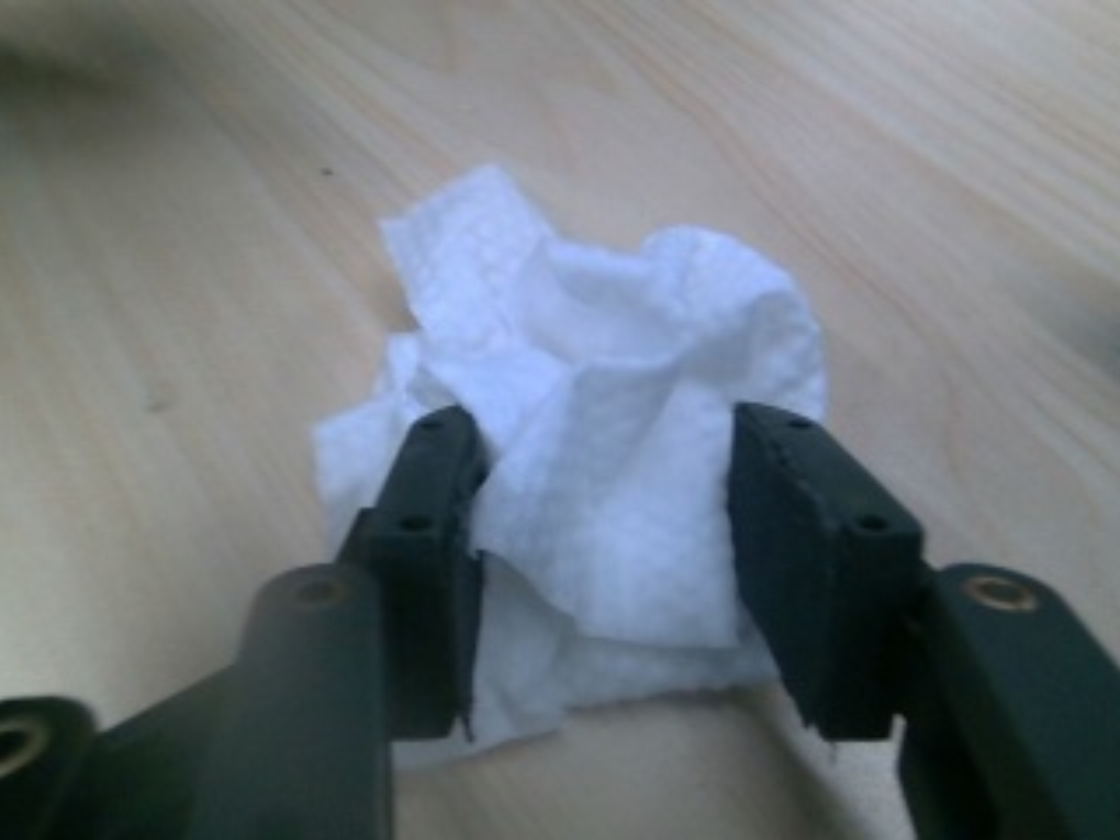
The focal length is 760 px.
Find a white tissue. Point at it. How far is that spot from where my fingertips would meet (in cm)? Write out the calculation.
Where the fingertips would meet: at (601, 463), depth: about 11.2 cm
White tissue: at (600, 348), depth: about 10.1 cm
Ahead = object depth - fingertip depth = 10.1 - 11.2 = -1.1 cm
Right of the fingertips: about -0.1 cm
Down from the fingertips: about -1.6 cm
Straight-line distance = sqrt(ahead^2 + right^2 + down^2) = sqrt((-1.1)^2 + (-0.1)^2 + (-1.6)^2) = 1.9 cm
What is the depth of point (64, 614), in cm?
11.6
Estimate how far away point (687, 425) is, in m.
0.10
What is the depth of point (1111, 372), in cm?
12.2
